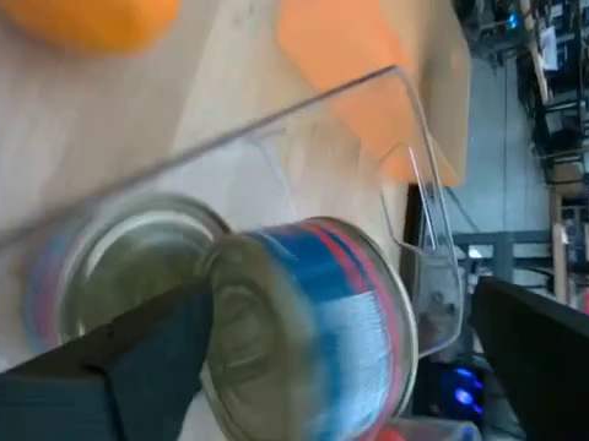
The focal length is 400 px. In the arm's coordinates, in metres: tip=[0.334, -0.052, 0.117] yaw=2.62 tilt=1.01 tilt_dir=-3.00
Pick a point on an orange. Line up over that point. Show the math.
Orange: at (106, 26)
Where the gripper would land: (333, 289)
Error right in the picture: about -0.039 m
Error up in the picture: about 0.093 m
Picture right, in the arm's axes = (cos(yaw), sin(yaw)) = (cos(2.62), sin(2.62)) = (-0.867, 0.498)
Picture up, in the arm's axes = (-sin(yaw), cos(yaw)) = (-0.498, -0.867)
Move = error right * picture right + error up * picture up = -0.039 * (-0.867, 0.498) + 0.093 * (-0.498, -0.867) = (-0.013, -0.100) m
Target = tip + move = (0.334, -0.052) + (-0.013, -0.100) = (0.321, -0.152) m
Distance to move = sqrt((-0.013)^2 + (-0.100)^2) = 0.101 m
Lined up before moving (within 0.02 m)? 0.101 >= 0.02, so no
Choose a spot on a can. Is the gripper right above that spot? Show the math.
Can: at (313, 360)
Where the gripper would land: (333, 289)
Error right in the picture: about -0.007 m
Error up in the picture: about -0.019 m
Picture right, in the arm's axes = (cos(yaw), sin(yaw)) = (cos(2.62), sin(2.62)) = (-0.867, 0.498)
Picture up, in the arm's axes = (-sin(yaw), cos(yaw)) = (-0.498, -0.867)
Move = error right * picture right + error up * picture up = -0.007 * (-0.867, 0.498) + (-0.019) * (-0.498, -0.867) = (0.016, 0.013) m
Target = tip + move = (0.334, -0.052) + (0.016, 0.013) = (0.350, -0.039) m
Distance to move = sqrt(0.016^2 + 0.013^2) = 0.021 m
Lined up (within 0.02 m)? 0.021 >= 0.02, so no
